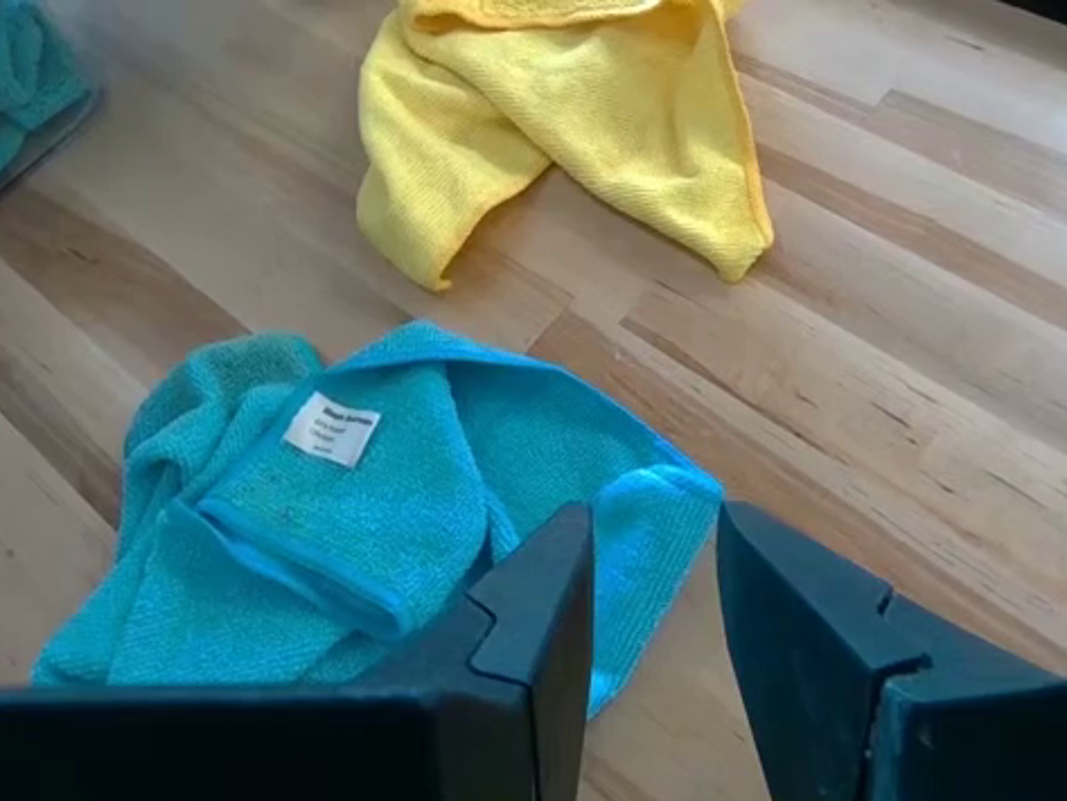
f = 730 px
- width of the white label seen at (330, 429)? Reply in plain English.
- Looks like 2.0 cm.
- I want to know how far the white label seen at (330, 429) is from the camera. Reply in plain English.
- Its depth is about 25.2 cm.
